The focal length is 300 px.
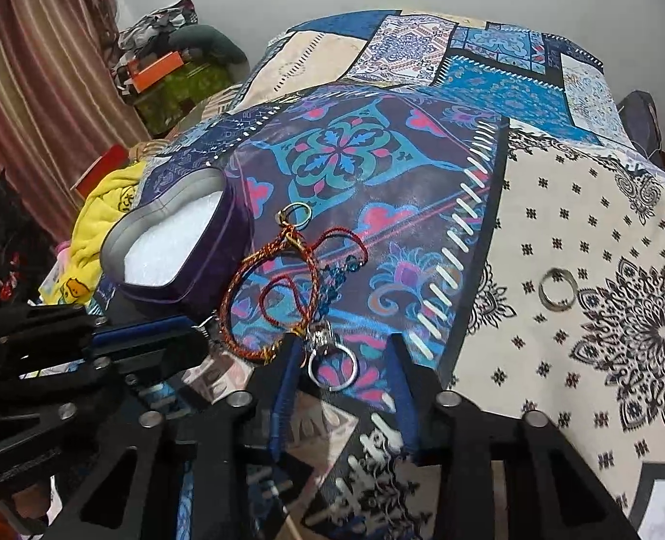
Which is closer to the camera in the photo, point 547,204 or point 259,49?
point 547,204

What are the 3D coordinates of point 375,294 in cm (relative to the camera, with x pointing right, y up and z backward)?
(2.1, -1.2, -14.3)

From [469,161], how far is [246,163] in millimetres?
162

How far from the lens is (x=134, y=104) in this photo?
126.9cm

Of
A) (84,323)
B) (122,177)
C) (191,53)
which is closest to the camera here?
(84,323)

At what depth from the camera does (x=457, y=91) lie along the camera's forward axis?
347 millimetres

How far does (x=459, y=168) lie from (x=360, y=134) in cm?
7.4

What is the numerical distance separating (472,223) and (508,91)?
38.6 centimetres

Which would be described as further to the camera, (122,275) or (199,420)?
(122,275)

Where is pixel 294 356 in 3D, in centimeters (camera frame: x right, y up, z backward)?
(-1.4, -3.1, -10.3)

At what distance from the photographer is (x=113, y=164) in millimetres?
938

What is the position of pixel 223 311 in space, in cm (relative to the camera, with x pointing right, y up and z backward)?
(-5.6, -2.1, -14.4)

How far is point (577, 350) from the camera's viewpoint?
0.093 meters

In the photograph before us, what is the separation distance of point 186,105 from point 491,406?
1.437 m

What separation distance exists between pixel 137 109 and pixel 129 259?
5.943ft

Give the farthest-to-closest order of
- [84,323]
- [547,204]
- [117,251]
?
[117,251]
[547,204]
[84,323]

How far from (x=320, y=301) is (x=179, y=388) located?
0.085 meters

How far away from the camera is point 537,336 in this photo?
0.367ft

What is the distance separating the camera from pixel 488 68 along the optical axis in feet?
1.255

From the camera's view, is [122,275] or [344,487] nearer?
[344,487]

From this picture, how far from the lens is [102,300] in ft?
0.633

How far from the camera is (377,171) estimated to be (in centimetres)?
17.2

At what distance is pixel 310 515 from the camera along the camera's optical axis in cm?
8.2
